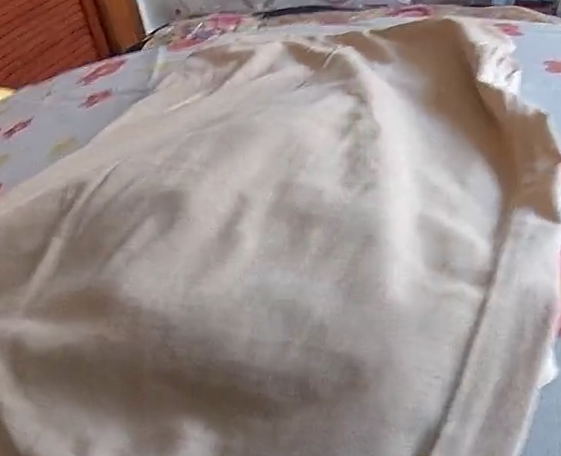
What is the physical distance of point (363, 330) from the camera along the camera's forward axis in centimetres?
13.9

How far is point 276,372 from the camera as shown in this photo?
0.14 metres

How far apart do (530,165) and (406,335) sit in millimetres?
106

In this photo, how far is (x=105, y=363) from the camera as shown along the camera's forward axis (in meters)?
0.15

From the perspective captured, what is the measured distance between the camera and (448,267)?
0.16 metres

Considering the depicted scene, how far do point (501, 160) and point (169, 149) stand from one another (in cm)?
13.5

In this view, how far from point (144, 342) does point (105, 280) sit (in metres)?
0.03

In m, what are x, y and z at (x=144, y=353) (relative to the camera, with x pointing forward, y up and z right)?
(0.149, -0.035, -0.040)

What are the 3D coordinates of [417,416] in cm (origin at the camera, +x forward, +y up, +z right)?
(12.1, -4.6, 3.3)

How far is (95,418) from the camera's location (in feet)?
0.48

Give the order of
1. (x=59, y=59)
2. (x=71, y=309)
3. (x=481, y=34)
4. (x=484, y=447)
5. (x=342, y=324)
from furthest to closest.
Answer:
(x=59, y=59) > (x=481, y=34) > (x=71, y=309) > (x=342, y=324) > (x=484, y=447)

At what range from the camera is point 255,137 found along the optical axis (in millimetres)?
213

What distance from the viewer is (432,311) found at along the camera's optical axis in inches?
5.64

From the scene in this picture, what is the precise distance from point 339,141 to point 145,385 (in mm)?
117

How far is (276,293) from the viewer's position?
0.15 m

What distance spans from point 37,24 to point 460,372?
4.574 feet

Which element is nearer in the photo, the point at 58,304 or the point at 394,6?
the point at 58,304

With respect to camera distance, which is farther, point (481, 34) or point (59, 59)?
point (59, 59)

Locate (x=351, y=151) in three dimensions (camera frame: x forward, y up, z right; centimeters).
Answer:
(20.1, 3.0, 2.6)

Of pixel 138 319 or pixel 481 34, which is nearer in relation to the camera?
pixel 138 319

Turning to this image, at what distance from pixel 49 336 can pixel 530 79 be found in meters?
0.29

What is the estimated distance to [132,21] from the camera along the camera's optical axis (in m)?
2.28

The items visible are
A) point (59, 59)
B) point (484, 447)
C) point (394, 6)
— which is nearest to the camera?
point (484, 447)
